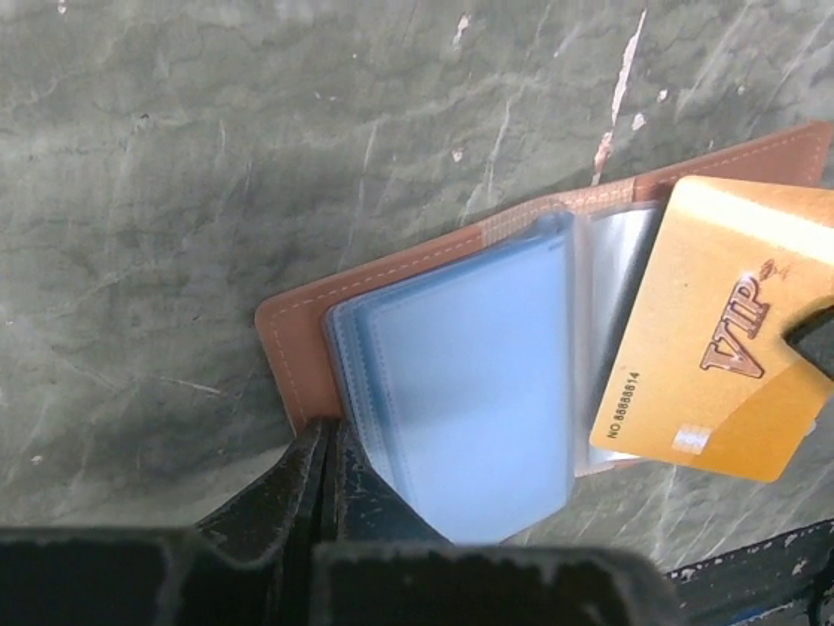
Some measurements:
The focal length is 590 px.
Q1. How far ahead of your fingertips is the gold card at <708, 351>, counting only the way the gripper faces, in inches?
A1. About 0.8 in, forward only.

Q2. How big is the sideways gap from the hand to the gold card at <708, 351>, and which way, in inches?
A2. 3.6 in to the right.

